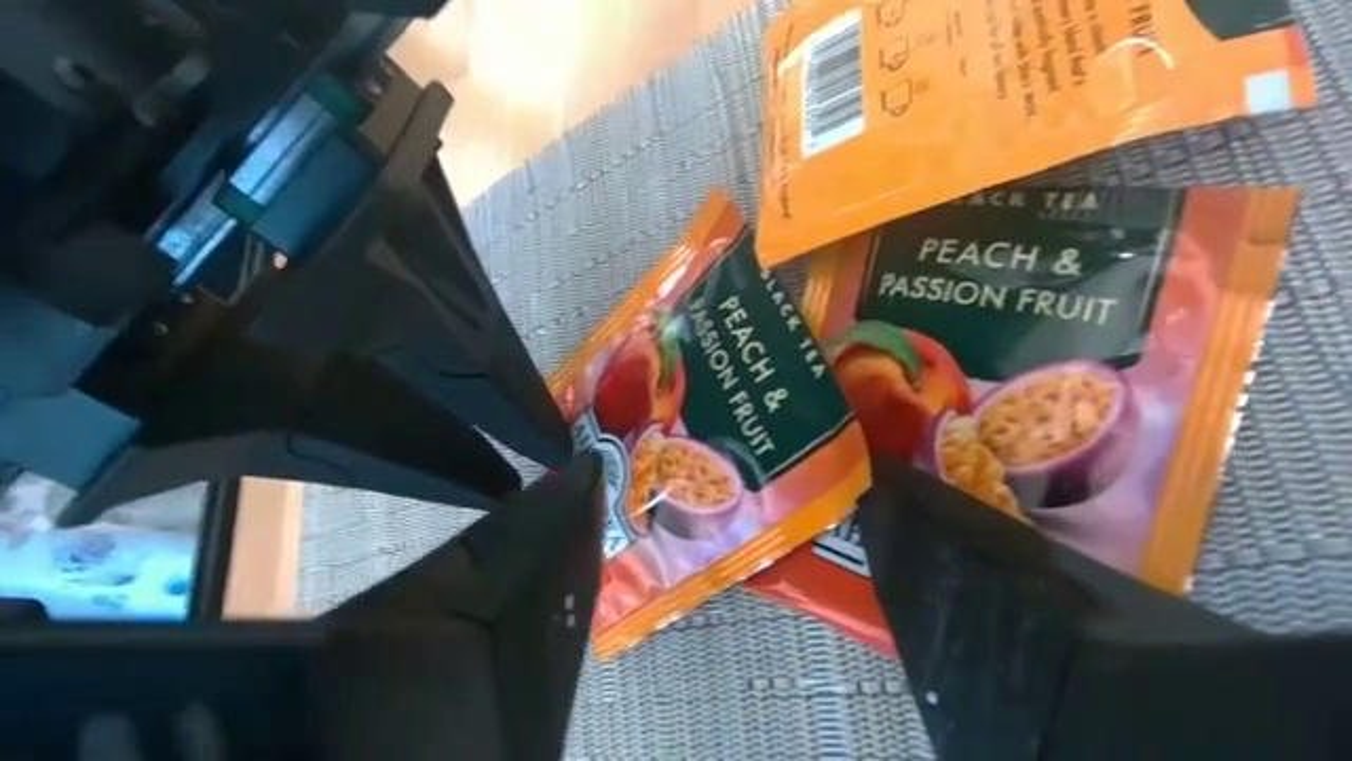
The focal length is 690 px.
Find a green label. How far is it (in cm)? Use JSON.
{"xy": [1017, 273], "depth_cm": 10.1}
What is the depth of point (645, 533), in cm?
13.4
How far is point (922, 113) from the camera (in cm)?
11.0
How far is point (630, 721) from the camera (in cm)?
13.2
